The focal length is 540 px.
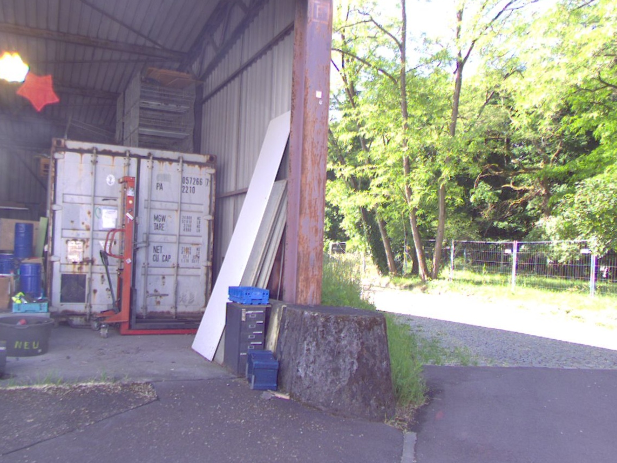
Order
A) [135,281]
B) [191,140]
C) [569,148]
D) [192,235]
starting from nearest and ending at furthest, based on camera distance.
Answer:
[135,281]
[192,235]
[191,140]
[569,148]

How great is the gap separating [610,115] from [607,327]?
10905 millimetres

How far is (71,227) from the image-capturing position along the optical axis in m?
7.31

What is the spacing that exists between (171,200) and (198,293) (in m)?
1.44

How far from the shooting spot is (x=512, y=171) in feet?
138

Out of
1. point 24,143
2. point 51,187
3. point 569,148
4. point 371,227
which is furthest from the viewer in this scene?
point 569,148

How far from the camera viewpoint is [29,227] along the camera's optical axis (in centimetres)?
806

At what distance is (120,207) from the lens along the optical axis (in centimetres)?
719

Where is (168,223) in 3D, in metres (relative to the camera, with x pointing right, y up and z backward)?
(-2.13, 0.12, -7.93)

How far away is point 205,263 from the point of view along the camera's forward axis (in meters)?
8.26

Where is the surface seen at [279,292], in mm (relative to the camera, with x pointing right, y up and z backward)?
(-346, -685, -6250)

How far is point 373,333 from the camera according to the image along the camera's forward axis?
301 inches

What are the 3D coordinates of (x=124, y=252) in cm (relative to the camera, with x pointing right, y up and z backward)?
(-248, -27, -700)

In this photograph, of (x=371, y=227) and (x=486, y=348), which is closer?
(x=486, y=348)

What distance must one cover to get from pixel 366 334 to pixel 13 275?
183 inches

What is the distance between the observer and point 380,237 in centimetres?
2709

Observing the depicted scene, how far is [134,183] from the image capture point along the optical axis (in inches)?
301

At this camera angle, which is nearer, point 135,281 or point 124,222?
point 124,222

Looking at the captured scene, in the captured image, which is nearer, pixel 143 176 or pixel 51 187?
pixel 51 187

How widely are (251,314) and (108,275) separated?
297 cm

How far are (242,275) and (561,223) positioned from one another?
36.2m

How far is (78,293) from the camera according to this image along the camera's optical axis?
7299mm

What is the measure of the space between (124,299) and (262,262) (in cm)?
228
